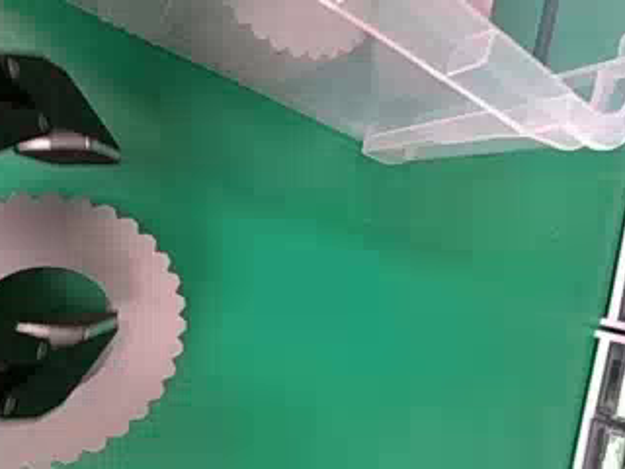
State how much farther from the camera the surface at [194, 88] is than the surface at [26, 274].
The camera's distance to the surface at [194, 88] is greater than its distance to the surface at [26, 274] by 1.4 inches.
